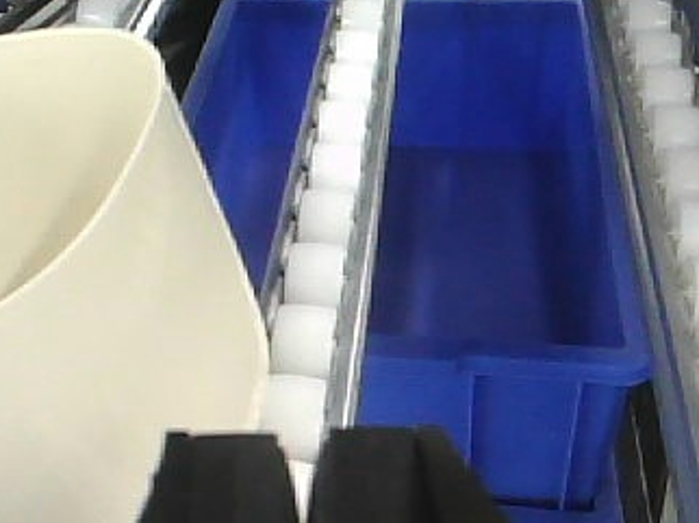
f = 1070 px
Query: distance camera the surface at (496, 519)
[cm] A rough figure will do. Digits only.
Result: 10
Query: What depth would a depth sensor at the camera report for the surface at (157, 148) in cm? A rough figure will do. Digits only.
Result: 27
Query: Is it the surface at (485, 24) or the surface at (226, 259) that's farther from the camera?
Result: surface at (485, 24)
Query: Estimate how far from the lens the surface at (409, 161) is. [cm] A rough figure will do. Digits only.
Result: 101
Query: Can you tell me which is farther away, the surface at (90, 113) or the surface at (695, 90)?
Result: surface at (695, 90)
